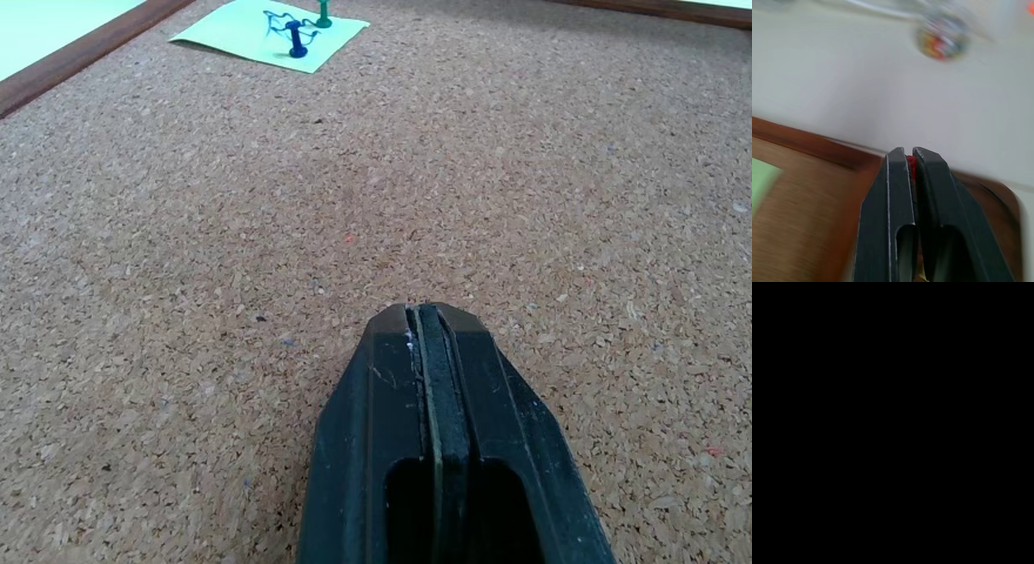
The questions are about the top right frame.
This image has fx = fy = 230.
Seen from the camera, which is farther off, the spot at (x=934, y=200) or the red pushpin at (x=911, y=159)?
the red pushpin at (x=911, y=159)
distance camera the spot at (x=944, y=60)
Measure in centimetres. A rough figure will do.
29 centimetres
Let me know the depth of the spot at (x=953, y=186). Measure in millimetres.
70 millimetres
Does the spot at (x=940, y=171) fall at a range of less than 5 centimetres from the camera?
nope
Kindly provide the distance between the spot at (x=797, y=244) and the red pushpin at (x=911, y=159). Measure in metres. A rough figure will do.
0.11 metres
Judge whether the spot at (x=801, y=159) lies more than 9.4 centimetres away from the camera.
yep
